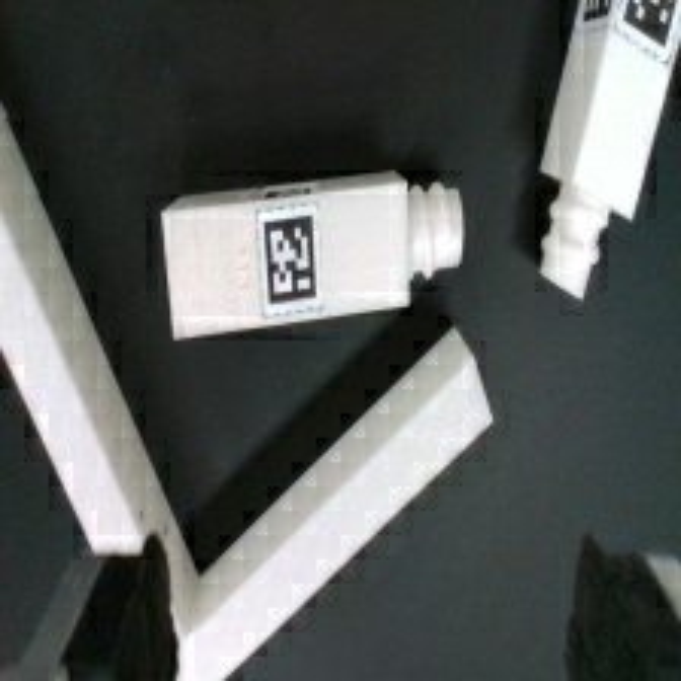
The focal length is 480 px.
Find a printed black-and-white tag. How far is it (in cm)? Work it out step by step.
Location: (287, 238)
Opposite edges: (263, 261), (317, 258)
Size in pixels = √((317 - 263)² + (261 - 258)²) = 54 px
Real size ≈ 2.3 cm
Depth = focal length · real size / size in pixels = 480 · 2.3 / 54 = 20.4 cm
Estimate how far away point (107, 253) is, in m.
0.224
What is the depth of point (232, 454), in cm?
24.3
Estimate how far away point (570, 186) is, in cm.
21.7
